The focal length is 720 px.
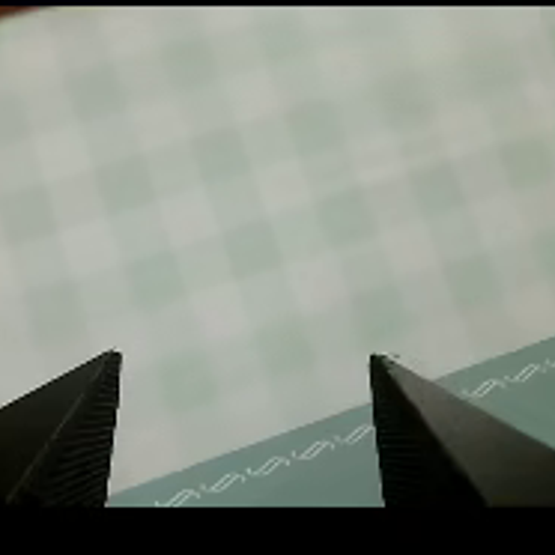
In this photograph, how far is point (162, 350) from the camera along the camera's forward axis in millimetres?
523

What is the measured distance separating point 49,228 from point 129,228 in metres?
0.059

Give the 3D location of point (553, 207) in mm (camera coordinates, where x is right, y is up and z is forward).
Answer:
(218, 56, 574)

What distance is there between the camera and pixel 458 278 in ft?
1.824

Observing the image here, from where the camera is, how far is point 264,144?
554 mm

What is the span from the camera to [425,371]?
1.778 feet

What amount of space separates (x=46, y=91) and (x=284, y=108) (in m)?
0.184

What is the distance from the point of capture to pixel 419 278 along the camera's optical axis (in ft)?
1.813

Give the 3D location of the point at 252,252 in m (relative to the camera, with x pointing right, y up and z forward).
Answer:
(-0.019, 0.019, 0.541)

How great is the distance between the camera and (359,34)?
0.574 m

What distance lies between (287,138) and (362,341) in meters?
0.166

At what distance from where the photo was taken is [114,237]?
1.744 ft

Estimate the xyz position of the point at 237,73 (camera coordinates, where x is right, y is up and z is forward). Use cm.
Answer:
(-3.2, 16.0, 55.9)

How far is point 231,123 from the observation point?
1.815 feet

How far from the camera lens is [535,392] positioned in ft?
1.803

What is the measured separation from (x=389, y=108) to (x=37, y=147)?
27.4 cm

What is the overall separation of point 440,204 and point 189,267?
20.1 cm

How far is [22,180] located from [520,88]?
0.400 meters
